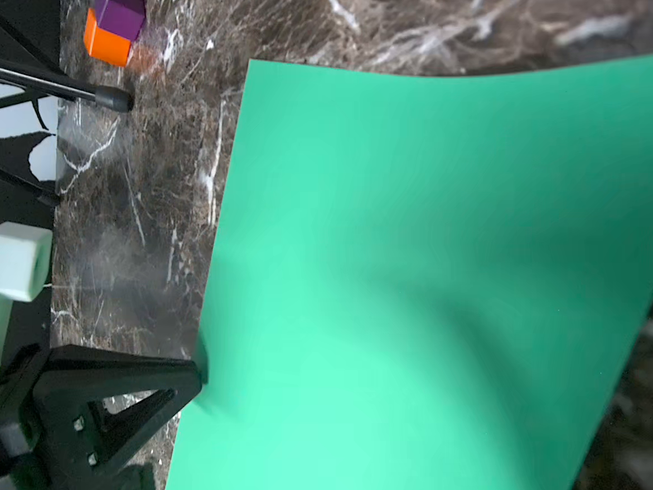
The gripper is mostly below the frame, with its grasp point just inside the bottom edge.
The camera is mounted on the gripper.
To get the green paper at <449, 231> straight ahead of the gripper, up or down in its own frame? up
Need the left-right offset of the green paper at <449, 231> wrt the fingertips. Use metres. right by 0.039
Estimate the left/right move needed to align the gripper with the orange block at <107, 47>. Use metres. left by 0.193
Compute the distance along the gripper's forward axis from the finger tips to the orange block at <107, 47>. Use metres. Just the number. 0.303
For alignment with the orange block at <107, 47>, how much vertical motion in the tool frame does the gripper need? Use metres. up by 0.101
